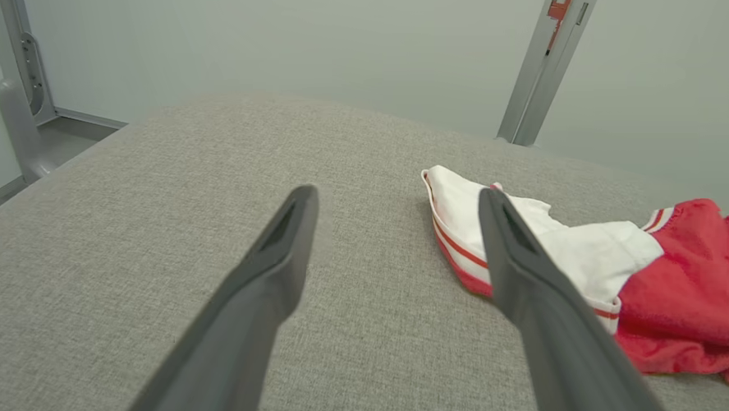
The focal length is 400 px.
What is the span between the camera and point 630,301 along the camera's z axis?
21.9 cm

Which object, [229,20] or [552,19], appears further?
[229,20]

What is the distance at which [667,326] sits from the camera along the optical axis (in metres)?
0.21

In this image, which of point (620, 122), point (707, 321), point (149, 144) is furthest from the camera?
point (620, 122)

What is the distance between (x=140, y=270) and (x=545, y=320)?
23.2 cm

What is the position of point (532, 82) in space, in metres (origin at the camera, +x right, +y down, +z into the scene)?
(0.299, -0.219, 0.687)

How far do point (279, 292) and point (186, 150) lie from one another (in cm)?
30.0

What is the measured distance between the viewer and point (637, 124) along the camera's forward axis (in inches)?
27.02

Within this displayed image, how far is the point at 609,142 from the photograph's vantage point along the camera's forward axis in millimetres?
716

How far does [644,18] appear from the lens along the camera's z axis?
23.30 inches

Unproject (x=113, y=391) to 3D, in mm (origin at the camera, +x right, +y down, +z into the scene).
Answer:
(-112, 83, 187)

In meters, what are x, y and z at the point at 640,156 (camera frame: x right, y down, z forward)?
(0.518, -0.091, 0.718)

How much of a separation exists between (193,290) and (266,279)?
0.17 m

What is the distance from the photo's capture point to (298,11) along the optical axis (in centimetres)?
69.8

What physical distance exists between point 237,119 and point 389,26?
1.316 ft

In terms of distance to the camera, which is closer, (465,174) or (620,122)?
(465,174)

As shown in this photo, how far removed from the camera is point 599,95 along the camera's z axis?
26.55 inches

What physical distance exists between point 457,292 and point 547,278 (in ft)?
0.58

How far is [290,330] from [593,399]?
179 mm

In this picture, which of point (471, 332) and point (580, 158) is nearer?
point (471, 332)

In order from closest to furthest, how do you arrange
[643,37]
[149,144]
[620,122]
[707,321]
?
[707,321], [149,144], [643,37], [620,122]

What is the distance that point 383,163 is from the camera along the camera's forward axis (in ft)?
1.17

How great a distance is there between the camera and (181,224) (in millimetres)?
270
